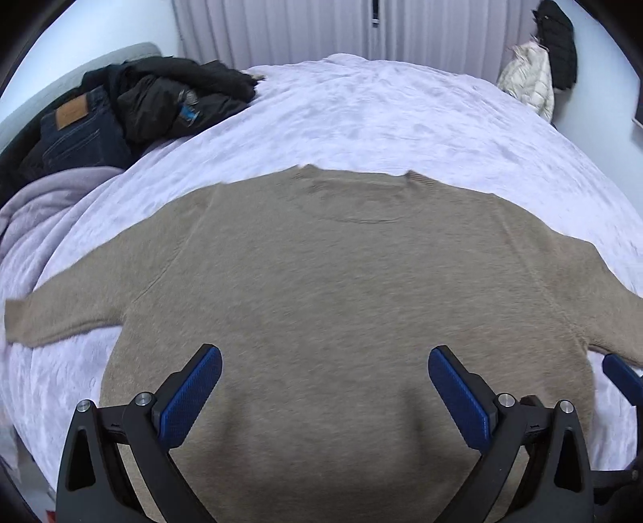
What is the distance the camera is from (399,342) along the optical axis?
152 millimetres

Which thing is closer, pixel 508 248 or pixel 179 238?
pixel 508 248

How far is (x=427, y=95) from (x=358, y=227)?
23.59 inches

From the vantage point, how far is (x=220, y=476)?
4.13 inches

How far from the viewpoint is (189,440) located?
0.12 m

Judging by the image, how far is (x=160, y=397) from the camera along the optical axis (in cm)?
6.2

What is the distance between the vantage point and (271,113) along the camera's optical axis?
1.425 feet

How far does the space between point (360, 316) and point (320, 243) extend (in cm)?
7.2

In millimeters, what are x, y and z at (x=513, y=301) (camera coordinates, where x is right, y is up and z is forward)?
(157, -22, 161)

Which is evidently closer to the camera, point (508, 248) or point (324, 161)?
point (508, 248)

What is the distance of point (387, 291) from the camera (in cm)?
17.2

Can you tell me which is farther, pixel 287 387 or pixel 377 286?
pixel 377 286

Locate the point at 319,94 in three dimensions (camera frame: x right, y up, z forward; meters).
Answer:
(-0.010, 0.458, 0.509)

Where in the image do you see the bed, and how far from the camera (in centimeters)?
(402,120), 38.4 centimeters

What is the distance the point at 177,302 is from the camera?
6.83 inches

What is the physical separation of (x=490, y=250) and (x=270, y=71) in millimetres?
1232

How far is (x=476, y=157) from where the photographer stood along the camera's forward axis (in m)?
0.30

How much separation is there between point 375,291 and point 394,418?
88 mm

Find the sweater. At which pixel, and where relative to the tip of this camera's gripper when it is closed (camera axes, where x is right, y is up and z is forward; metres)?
[342,290], offset (0.014, 0.024, 0.044)
